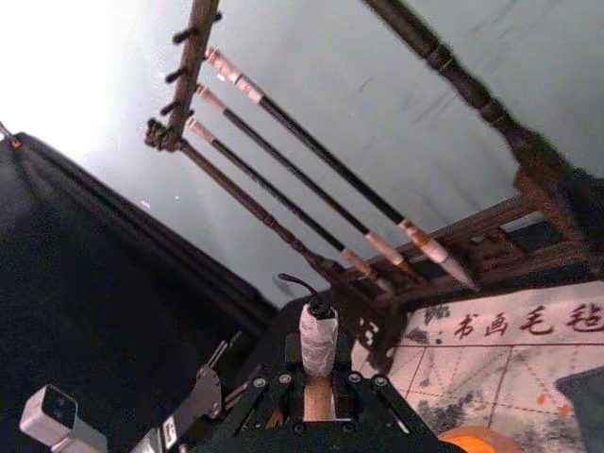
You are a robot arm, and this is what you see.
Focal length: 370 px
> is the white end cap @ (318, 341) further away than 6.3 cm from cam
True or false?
true
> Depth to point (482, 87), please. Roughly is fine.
19 cm
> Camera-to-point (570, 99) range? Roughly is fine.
28 cm
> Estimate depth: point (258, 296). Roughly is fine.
102 cm
